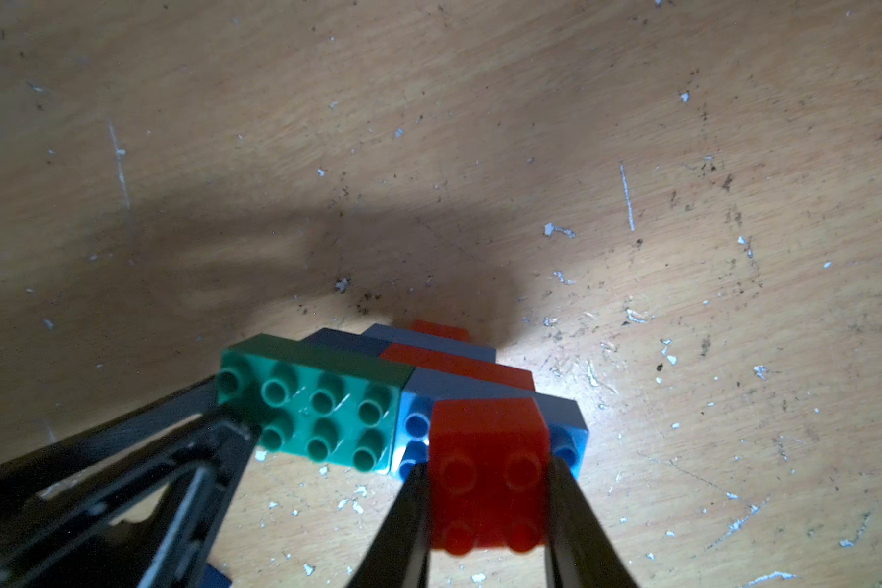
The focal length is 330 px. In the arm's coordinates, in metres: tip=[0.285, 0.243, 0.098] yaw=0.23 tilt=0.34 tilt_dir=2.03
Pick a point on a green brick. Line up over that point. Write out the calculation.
Green brick: at (321, 397)
Spot straight below the gripper: (477, 479)
Error right in the image ~ -0.052 m
Error up in the image ~ 0.016 m
Image right, in the arm's axes = (cos(yaw), sin(yaw)) = (cos(0.23), sin(0.23)) = (0.974, 0.228)
Image up, in the arm's axes = (-sin(yaw), cos(yaw)) = (-0.228, 0.974)
Move = error right * image right + error up * image up = -0.052 * (0.974, 0.228) + 0.016 * (-0.228, 0.974) = (-0.054, 0.004) m
Target = tip + move = (0.285, 0.243) + (-0.054, 0.004) = (0.231, 0.247) m
Length of the move = sqrt((-0.054)**2 + 0.004**2) = 0.054 m
Lined up before the move (within 0.02 m)? 0.054 >= 0.02, so no
